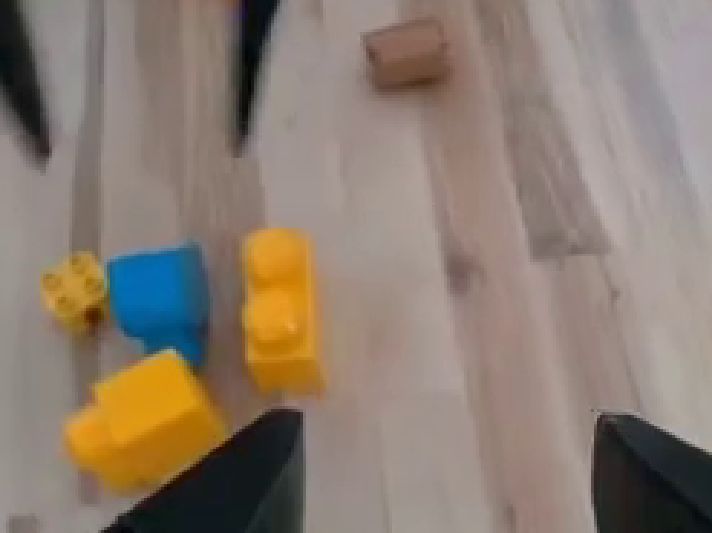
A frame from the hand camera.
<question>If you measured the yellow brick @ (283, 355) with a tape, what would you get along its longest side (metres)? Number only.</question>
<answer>0.074</answer>
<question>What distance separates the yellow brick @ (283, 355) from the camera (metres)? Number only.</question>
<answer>0.417</answer>
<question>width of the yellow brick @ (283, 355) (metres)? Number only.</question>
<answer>0.033</answer>
